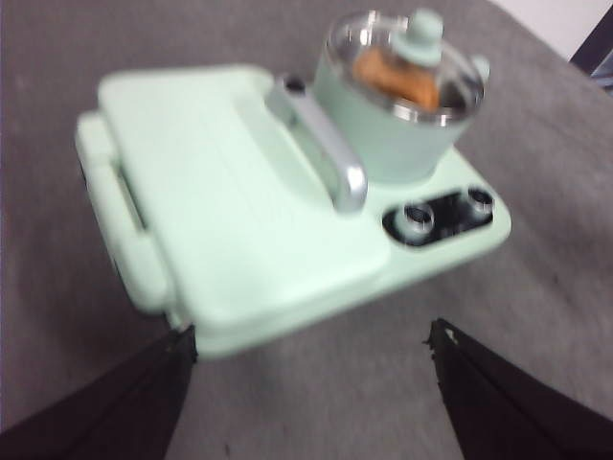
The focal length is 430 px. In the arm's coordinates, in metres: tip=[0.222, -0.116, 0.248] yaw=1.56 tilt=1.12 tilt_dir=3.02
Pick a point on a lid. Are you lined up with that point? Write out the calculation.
Lid: pixel (407, 62)
Going straight down, the gripper lands: below the image
Gap right in the image ≈ 0.100 m
Gap up in the image ≈ 0.319 m
Image right, in the arm's axes = (cos(yaw), sin(yaw)) = (cos(1.56), sin(1.56)) = (0.011, 1.000)
Image up, in the arm's axes = (-sin(yaw), cos(yaw)) = (-1.000, 0.011)
Move = gap right * image right + gap up * image up = 0.100 * (0.011, 1.000) + 0.319 * (-1.000, 0.011) = (-0.318, 0.104) m
Goal = tip + move = (0.222, -0.116) + (-0.318, 0.104) = (-0.096, -0.012) m
Length of the move = sqrt((-0.318)^2 + 0.104^2) = 0.335 m
Lined up (within 0.02 m)? 0.335 >= 0.02, so no
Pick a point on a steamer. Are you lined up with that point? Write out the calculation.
Steamer: pixel (393, 129)
Going straight down, the gripper lands: below the image
Gap right in the image ≈ 0.087 m
Gap up in the image ≈ 0.251 m
Image right, in the arm's axes = (cos(yaw), sin(yaw)) = (cos(1.56), sin(1.56)) = (0.011, 1.000)
Image up, in the arm's axes = (-sin(yaw), cos(yaw)) = (-1.000, 0.011)
Move = gap right * image right + gap up * image up = 0.087 * (0.011, 1.000) + 0.251 * (-1.000, 0.011) = (-0.250, 0.090) m
Goal = tip + move = (0.222, -0.116) + (-0.250, 0.090) = (-0.028, -0.026) m
Length of the move = sqrt((-0.250)^2 + 0.090^2) = 0.266 m
Lined up (within 0.02 m)? 0.266 >= 0.02, so no
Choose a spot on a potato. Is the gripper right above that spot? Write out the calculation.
Potato: pixel (397, 79)
Going straight down, the gripper lands: below the image
Gap right in the image ≈ 0.094 m
Gap up in the image ≈ 0.309 m
Image right, in the arm's axes = (cos(yaw), sin(yaw)) = (cos(1.56), sin(1.56)) = (0.011, 1.000)
Image up, in the arm's axes = (-sin(yaw), cos(yaw)) = (-1.000, 0.011)
Move = gap right * image right + gap up * image up = 0.094 * (0.011, 1.000) + 0.309 * (-1.000, 0.011) = (-0.308, 0.097) m
Goal = tip + move = (0.222, -0.116) + (-0.308, 0.097) = (-0.086, -0.019) m
Length of the move = sqrt((-0.308)^2 + 0.097^2) = 0.323 m
Lined up (within 0.02 m)? 0.323 >= 0.02, so no
